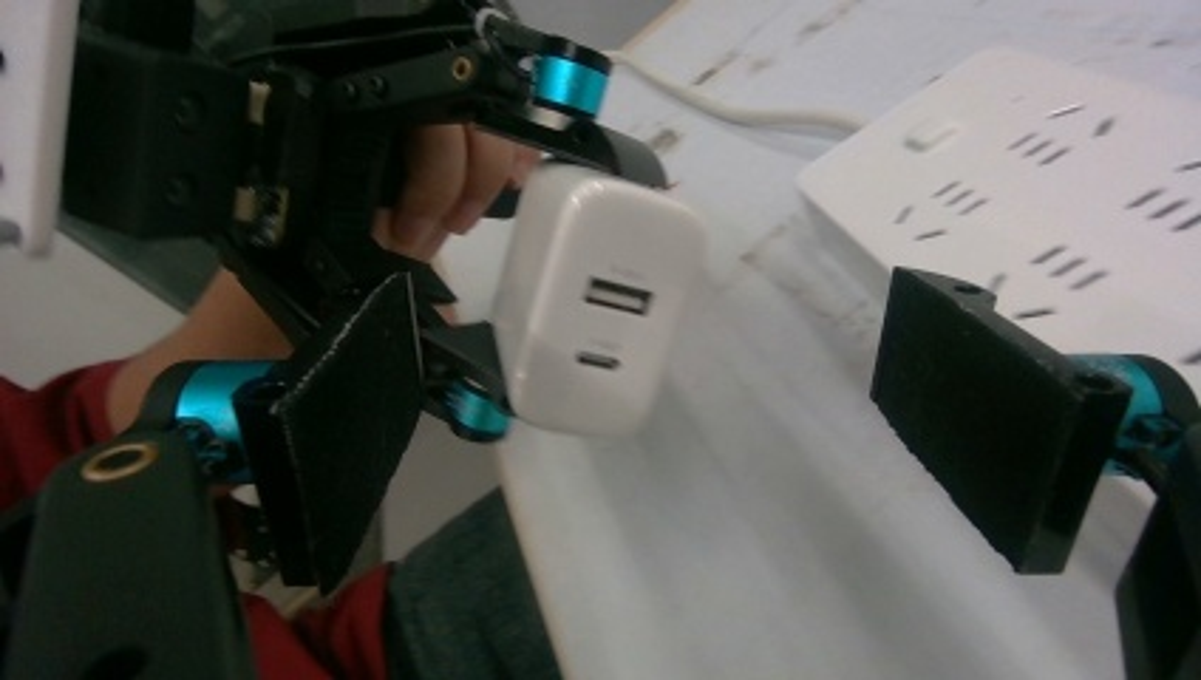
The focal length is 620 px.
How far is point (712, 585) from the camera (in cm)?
18.5
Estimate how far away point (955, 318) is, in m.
0.089
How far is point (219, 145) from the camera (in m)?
0.160
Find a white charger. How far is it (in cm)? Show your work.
Position in the image: (607, 247)
Opposite edges: (555, 428), (625, 182)
Size in pixels = sqrt((625 - 555)^2 + (428 - 182)^2) = 256 px
Actual size: about 5.5 cm
Distance = focal length * actual size / size in pixels = 620 * 5.5 / 256 = 13.3 cm
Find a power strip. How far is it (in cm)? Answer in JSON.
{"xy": [1015, 185], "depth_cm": 17.8}
